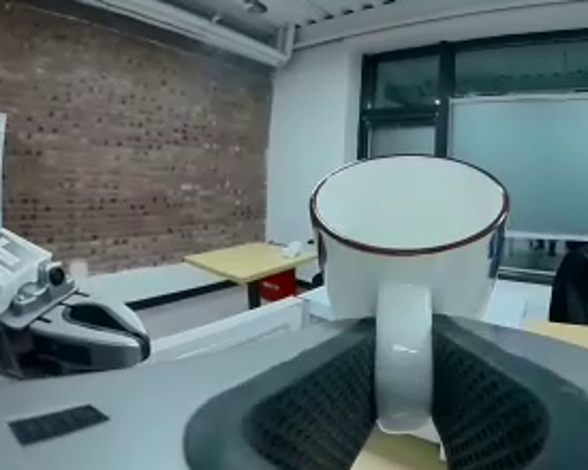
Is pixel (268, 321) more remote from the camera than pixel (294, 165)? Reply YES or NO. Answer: NO
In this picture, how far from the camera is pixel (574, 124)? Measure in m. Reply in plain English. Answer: The camera is 1.88 m from pixel (574, 124).
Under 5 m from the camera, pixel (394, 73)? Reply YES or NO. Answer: YES
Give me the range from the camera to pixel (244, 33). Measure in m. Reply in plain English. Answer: Looks like 3.46 m.
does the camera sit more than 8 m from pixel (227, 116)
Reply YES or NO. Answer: NO
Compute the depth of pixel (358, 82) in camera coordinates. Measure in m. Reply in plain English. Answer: 3.19 m.
